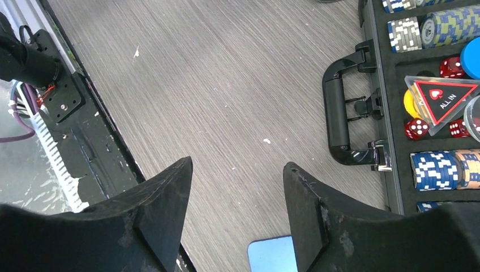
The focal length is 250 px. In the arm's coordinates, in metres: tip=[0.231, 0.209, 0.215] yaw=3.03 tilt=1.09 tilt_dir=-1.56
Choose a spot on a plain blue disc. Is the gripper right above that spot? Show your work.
Plain blue disc: pixel (468, 56)
Going straight down, the gripper lands at: (272, 176)
Offset right in the picture ≈ 0.215 m
Offset up in the picture ≈ 0.120 m
Picture right, in the arm's axes = (cos(yaw), sin(yaw)) = (cos(3.03), sin(3.03)) = (-0.994, 0.111)
Picture up, in the arm's axes = (-sin(yaw), cos(yaw)) = (-0.111, -0.994)
Move = offset right × picture right + offset up × picture up = 0.215 × (-0.994, 0.111) + 0.120 × (-0.111, -0.994) = (-0.227, -0.095) m
New position = tip + move = (0.231, 0.209) + (-0.227, -0.095) = (0.004, 0.114) m
Distance to move = √((-0.227)² + (-0.095)²) = 0.246 m
Lined up (within 0.02 m)? 0.246 ≥ 0.02, so no
